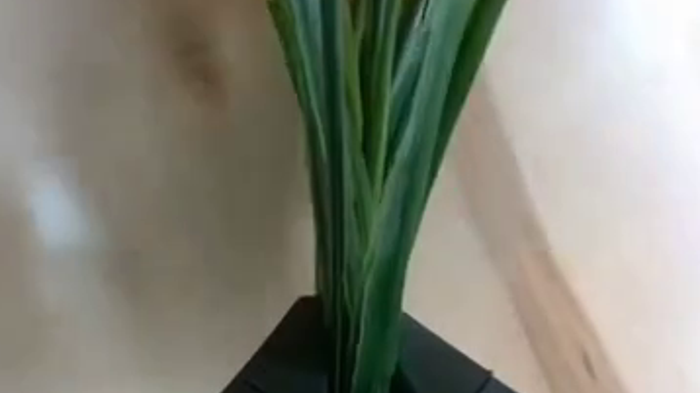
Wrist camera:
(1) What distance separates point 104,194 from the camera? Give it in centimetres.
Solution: The camera is 10.8 centimetres from point 104,194.
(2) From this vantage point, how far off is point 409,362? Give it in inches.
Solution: About 3.1 inches.
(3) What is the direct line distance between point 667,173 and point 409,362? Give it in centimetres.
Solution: I get 8.5 centimetres.
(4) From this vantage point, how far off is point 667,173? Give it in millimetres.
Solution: Estimated at 136 millimetres.
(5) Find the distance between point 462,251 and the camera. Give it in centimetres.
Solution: I'd estimate 12.7 centimetres.
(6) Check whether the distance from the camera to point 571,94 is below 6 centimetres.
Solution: No
